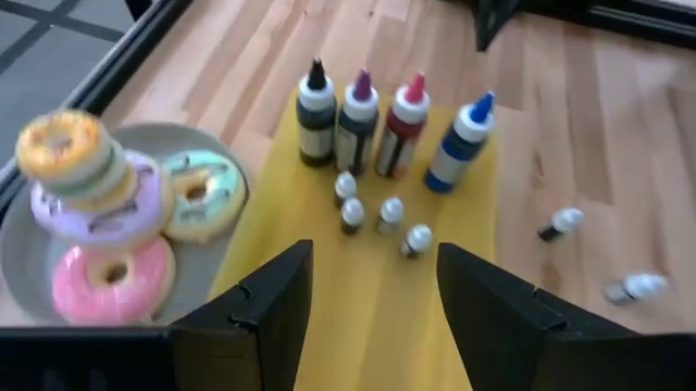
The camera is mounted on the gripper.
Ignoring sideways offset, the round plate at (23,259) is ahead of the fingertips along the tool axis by 5.7 inches.
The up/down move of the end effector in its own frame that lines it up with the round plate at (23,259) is 3.3 inches down.
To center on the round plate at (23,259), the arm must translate left.
